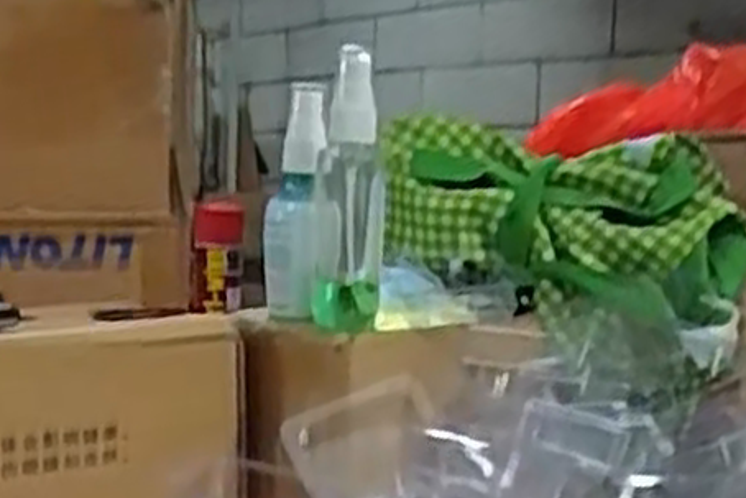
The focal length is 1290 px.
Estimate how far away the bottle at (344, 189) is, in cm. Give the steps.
Edge pixels: (350, 43), (350, 332)
Physical size: about 14.3 cm
Size in pixels = 332 - 43 = 289 px
Distance from the camera = focal length * physical size / size in pixels = 1290 * 14.3 / 289 = 63.8 cm
